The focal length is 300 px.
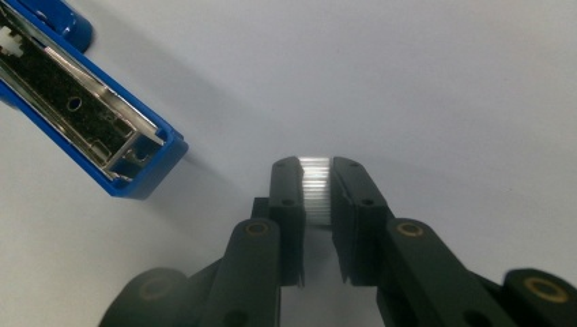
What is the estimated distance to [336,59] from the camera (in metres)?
0.12

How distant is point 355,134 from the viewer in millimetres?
116

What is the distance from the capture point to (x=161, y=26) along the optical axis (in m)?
0.13

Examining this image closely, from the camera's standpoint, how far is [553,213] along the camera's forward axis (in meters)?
0.10

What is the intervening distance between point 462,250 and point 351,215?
0.203ft

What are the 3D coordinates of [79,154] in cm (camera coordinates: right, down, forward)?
(-6.0, -0.2, 8.5)

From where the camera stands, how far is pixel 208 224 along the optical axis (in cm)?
11.3

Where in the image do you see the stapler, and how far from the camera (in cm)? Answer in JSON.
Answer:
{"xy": [87, 116], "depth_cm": 8.4}

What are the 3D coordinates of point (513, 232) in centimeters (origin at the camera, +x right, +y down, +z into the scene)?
(8.0, 2.5, 10.5)

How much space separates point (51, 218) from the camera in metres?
0.12

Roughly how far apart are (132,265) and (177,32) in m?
0.10

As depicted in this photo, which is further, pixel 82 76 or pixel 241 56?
pixel 241 56

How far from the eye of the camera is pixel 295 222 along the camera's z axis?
70mm

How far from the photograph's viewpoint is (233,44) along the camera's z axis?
128mm

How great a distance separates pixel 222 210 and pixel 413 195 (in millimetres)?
72

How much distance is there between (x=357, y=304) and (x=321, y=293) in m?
0.01

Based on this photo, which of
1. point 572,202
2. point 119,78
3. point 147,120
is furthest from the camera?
point 119,78

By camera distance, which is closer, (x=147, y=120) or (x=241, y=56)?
(x=147, y=120)
